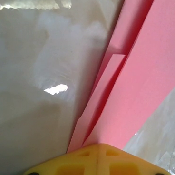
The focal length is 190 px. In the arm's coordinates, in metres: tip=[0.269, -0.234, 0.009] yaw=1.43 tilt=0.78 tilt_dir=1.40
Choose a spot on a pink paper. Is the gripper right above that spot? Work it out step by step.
Pink paper: at (160, 63)
Where the gripper would land: (94, 151)
Offset right in the picture ≈ 0.052 m
Offset up in the picture ≈ 0.035 m
Picture right, in the arm's axes = (cos(yaw), sin(yaw)) = (cos(1.43), sin(1.43)) = (0.140, 0.990)
Picture up, in the arm's axes = (-sin(yaw), cos(yaw)) = (-0.990, 0.140)
Move = offset right × picture right + offset up × picture up = 0.052 × (0.140, 0.990) + 0.035 × (-0.990, 0.140) = (-0.027, 0.056) m
Target = tip + move = (0.269, -0.234) + (-0.027, 0.056) = (0.242, -0.178) m
Distance to move = √((-0.027)² + 0.056²) = 0.062 m
Lined up (within 0.02 m)? 0.062 ≥ 0.02, so no
